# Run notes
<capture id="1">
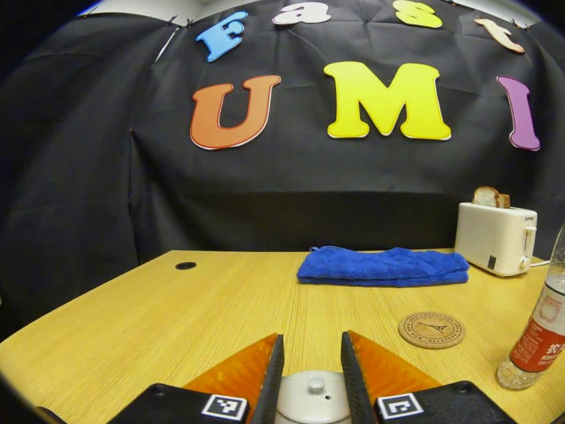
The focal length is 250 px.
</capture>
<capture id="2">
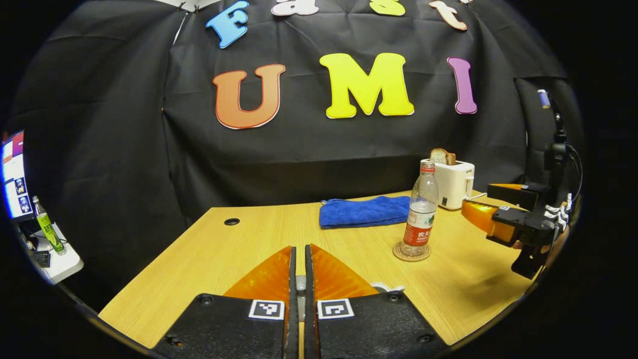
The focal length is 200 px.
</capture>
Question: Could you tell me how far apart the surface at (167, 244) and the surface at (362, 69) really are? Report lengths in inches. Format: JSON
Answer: {"result_in": 44.6}

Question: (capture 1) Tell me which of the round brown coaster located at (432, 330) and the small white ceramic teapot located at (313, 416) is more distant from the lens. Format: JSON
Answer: {"result": "round brown coaster"}

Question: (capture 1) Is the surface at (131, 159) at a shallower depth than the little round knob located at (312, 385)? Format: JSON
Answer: {"result": false}

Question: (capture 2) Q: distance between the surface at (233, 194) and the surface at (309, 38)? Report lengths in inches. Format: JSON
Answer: {"result_in": 31.0}

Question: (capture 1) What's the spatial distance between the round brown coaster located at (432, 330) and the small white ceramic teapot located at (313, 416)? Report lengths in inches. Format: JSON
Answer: {"result_in": 9.3}

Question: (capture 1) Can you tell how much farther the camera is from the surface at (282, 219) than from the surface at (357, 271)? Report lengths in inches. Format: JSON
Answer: {"result_in": 9.4}

